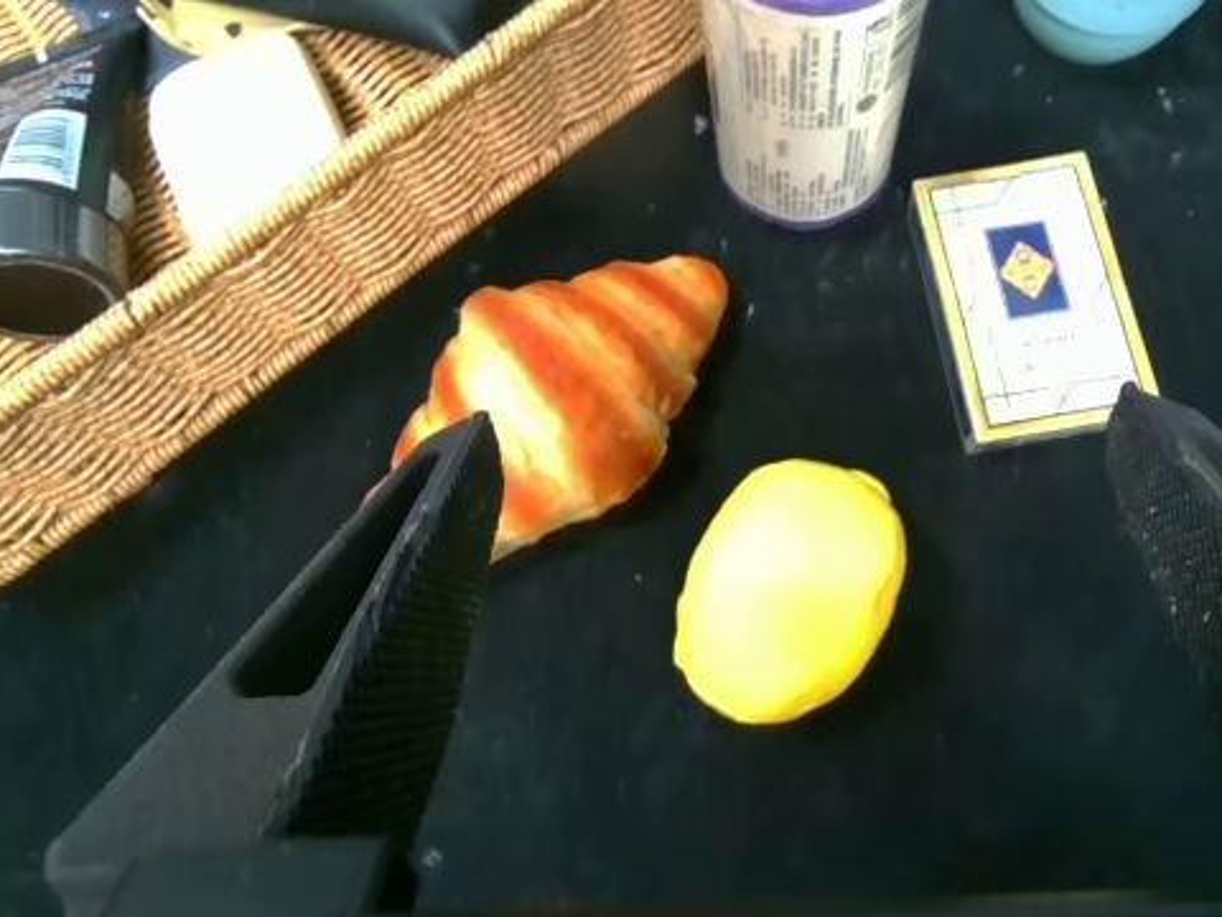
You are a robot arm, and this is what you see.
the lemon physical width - 0.057 metres
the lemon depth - 0.219 metres
